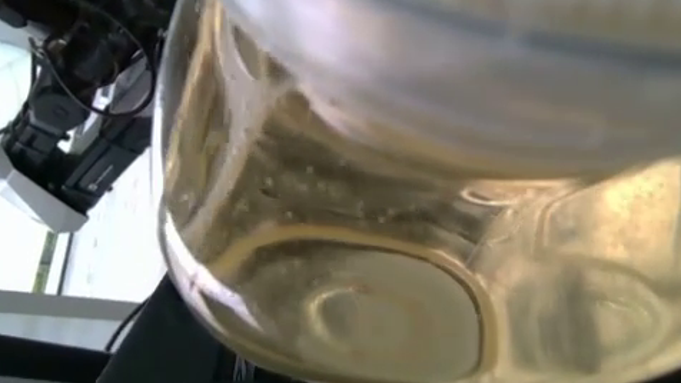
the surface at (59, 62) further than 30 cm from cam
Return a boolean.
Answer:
True
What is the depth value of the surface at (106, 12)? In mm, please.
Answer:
511
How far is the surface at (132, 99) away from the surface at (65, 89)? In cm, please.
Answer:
7.8
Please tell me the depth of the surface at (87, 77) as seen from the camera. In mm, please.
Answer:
560
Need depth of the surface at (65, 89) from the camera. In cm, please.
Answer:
56.6
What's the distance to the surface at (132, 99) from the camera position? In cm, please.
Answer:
57.6
